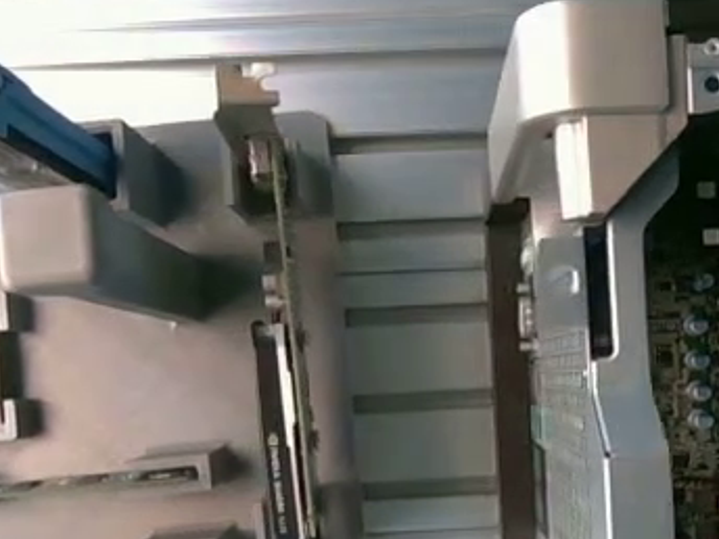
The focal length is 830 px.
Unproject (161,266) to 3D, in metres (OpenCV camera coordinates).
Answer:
(-0.075, 0.000, 0.328)

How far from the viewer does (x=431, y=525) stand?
0.364 metres

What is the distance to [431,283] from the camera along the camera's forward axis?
1.246 feet

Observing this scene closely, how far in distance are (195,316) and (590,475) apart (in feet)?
0.678

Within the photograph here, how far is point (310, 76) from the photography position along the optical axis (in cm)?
40.0

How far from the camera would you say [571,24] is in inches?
8.51

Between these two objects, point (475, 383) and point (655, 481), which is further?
point (475, 383)

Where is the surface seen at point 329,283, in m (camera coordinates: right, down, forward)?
(-0.013, 0.007, 0.381)

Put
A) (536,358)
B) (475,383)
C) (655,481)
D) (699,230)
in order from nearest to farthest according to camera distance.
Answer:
(655,481) → (536,358) → (699,230) → (475,383)

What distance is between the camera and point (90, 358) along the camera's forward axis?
38.1 centimetres

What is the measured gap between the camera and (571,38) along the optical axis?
0.708ft

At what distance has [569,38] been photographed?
0.708ft

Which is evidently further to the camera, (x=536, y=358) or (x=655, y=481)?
(x=536, y=358)

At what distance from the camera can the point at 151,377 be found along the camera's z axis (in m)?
0.377

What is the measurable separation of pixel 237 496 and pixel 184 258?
10.6cm

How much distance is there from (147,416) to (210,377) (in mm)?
33

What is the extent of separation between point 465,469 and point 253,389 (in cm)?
10.1

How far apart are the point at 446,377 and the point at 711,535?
13.6cm

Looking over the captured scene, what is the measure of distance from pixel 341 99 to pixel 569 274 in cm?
19.9

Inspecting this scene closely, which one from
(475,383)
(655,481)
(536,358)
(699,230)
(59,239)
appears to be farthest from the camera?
(475,383)

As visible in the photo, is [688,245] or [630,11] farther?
[688,245]

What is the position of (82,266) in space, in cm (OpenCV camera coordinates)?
(-7.8, 0.0, 24.5)

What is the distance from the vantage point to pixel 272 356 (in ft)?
0.983
